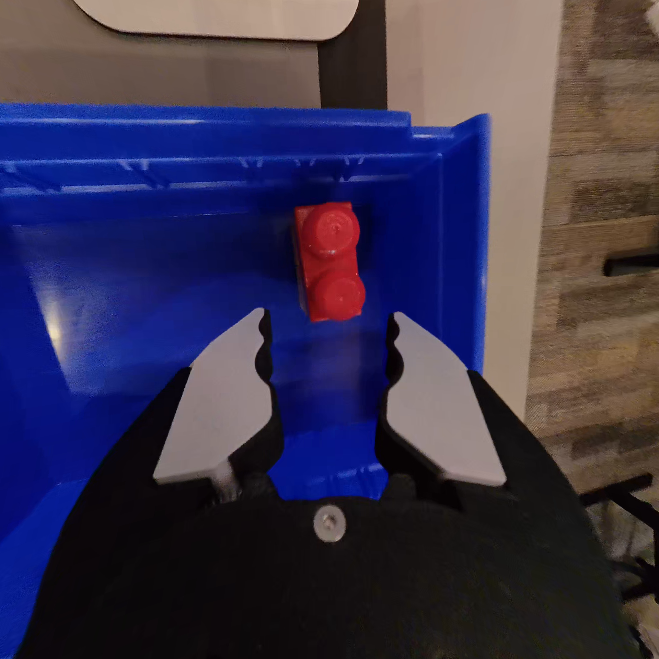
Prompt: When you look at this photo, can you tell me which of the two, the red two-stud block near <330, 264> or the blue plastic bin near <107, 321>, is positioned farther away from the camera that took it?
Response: The blue plastic bin

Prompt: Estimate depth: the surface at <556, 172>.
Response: ~105.8 centimeters

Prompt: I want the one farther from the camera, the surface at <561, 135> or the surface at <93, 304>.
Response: The surface at <561, 135>

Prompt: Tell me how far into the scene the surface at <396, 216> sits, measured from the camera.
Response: ~17.9 centimeters

